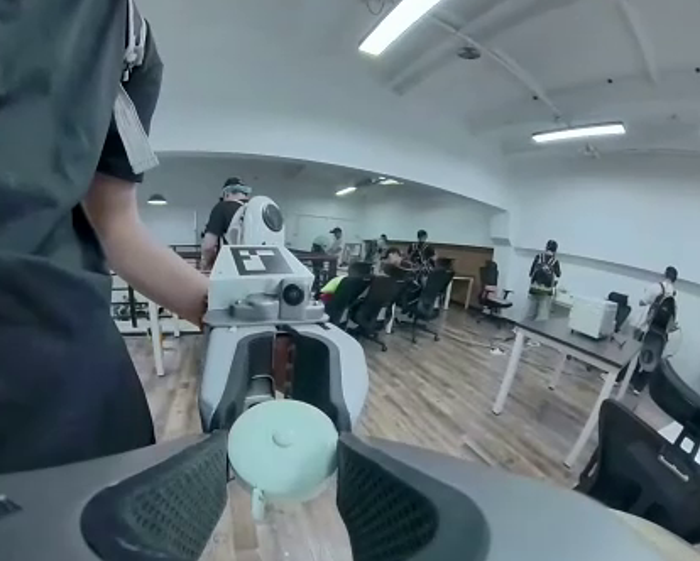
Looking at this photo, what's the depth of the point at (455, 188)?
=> That's 396.3 cm.
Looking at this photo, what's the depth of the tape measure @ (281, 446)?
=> That's 8.8 cm.
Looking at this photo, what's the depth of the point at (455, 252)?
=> That's 582.9 cm.
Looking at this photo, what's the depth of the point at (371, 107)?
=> That's 312.6 cm.
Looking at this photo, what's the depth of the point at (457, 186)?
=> That's 397.4 cm.
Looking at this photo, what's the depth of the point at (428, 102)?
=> That's 350.4 cm.
